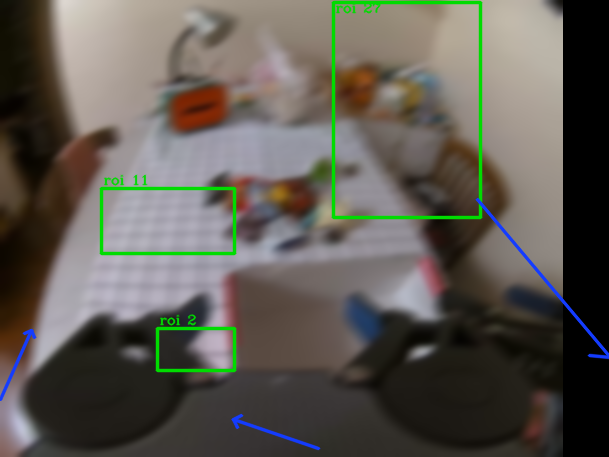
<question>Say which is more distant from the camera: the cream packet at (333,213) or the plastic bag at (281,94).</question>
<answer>the plastic bag</answer>
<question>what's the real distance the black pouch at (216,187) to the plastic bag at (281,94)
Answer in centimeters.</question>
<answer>40.4 cm</answer>
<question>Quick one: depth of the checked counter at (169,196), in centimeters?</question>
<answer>54.5 cm</answer>
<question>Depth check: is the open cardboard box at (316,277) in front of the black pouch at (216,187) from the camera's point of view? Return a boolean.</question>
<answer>true</answer>
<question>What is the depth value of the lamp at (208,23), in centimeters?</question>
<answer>61.5 cm</answer>
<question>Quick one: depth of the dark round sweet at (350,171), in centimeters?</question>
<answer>65.4 cm</answer>
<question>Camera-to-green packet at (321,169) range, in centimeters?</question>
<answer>62.0 cm</answer>
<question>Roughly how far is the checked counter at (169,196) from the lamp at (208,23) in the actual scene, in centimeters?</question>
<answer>59.0 cm</answer>
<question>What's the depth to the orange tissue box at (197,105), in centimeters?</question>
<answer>68.6 cm</answer>
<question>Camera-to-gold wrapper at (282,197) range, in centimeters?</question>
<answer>50.1 cm</answer>
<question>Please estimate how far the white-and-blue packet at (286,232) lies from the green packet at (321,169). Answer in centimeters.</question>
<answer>22.7 cm</answer>
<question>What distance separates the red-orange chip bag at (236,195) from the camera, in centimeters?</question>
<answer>51.4 cm</answer>
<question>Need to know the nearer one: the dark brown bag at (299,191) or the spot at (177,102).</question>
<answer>the dark brown bag at (299,191)</answer>
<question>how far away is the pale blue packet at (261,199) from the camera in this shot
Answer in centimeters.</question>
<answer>49.6 cm</answer>
